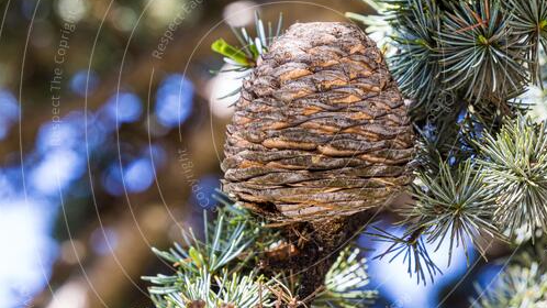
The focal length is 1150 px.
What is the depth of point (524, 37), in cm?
43.1
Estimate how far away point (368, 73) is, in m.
0.40
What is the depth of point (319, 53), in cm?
40.3
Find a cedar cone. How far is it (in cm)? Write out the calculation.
Location: (319, 129)
Opposite edges: (281, 221), (356, 28)
Apparent size = √((356 − 281)² + (221 − 28)²) = 207 px
True size ≈ 7.2 cm
Distance from the camera = focal length × true size / apparent size = 1150 × 7.2 / 207 = 40.0 cm
